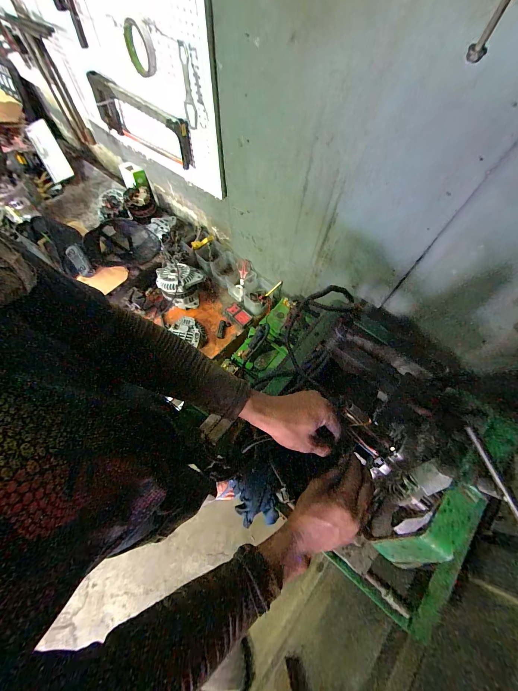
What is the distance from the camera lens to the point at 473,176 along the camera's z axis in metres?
0.434

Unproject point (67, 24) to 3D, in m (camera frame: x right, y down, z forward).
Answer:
(-0.540, -0.906, 0.756)

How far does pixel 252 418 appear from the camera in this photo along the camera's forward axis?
0.359 meters

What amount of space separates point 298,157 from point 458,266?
16.27 inches

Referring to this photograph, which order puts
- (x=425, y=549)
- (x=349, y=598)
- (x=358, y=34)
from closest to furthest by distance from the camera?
(x=425, y=549), (x=358, y=34), (x=349, y=598)

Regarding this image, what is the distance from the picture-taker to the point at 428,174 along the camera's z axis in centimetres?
47.0

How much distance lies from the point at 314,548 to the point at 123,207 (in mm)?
1266

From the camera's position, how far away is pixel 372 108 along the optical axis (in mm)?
457

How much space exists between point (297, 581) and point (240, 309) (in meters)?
1.163

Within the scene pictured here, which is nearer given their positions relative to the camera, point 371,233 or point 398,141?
point 398,141

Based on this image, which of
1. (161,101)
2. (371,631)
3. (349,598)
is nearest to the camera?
(161,101)

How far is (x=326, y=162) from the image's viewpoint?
1.838 feet

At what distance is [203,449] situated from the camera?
59.5cm

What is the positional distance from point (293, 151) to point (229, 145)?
0.218 m

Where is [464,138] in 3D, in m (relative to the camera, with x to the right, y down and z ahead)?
(0.314, -0.316, 0.409)

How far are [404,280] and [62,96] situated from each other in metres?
1.314

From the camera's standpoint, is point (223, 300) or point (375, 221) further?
point (223, 300)

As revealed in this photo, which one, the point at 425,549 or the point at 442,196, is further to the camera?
the point at 442,196

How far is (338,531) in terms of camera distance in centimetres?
33.1

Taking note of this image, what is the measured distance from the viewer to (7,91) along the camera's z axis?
47.31 inches

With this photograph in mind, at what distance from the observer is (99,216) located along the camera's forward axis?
3.748 feet

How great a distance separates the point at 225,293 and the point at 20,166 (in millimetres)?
1058

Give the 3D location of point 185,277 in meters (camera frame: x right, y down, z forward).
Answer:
(-0.268, -0.247, 0.974)
